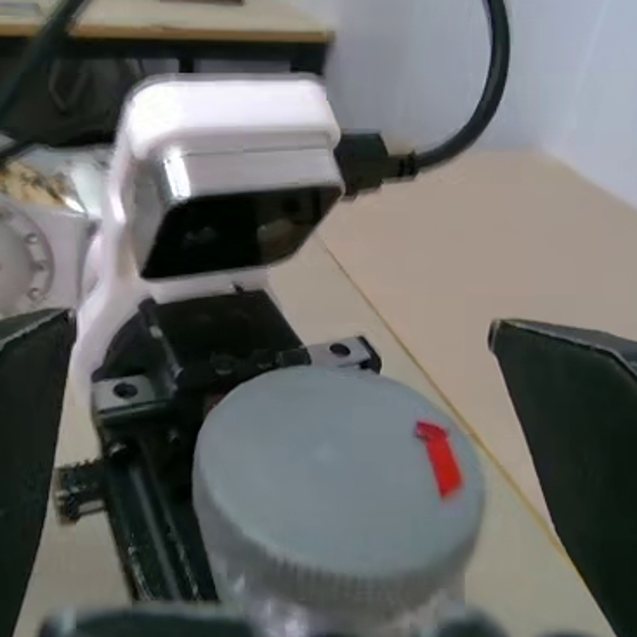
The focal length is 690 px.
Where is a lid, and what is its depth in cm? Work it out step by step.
Pixel: (332, 478)
Edge pixels: (194, 473), (483, 511)
Size in the image = √((483 - 194)² + (511 - 473)²) = 291 px
Real size ≈ 4.4 cm
Depth = focal length × real size / size in the image = 690 × 4.4 / 291 = 10.4 cm
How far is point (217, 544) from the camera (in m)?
0.102
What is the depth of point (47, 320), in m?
0.093
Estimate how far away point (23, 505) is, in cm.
7.9
